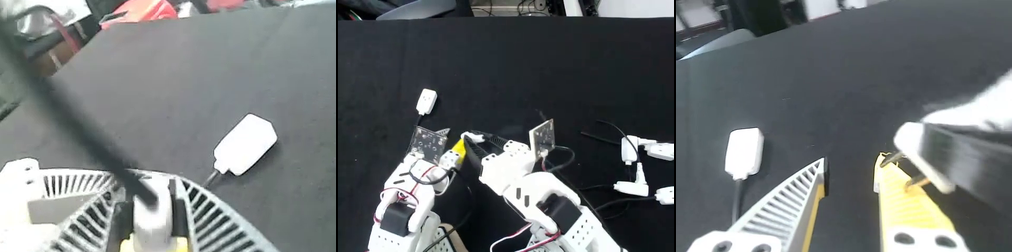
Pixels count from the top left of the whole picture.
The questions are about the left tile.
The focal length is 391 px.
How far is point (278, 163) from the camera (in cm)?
30.5
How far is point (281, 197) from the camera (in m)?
0.282
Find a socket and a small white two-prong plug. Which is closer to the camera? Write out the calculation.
Socket: pixel (246, 143), depth ≈ 31.7 cm
Small white two-prong plug: pixel (153, 217), depth ≈ 11.5 cm
Compare the depths: 11.5 < 31.7
Answer: small white two-prong plug
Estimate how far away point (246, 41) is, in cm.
45.7
